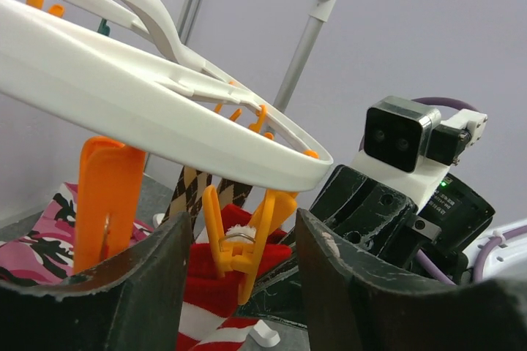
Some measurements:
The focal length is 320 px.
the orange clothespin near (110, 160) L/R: Left.
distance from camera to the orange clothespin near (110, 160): 3.9 inches.
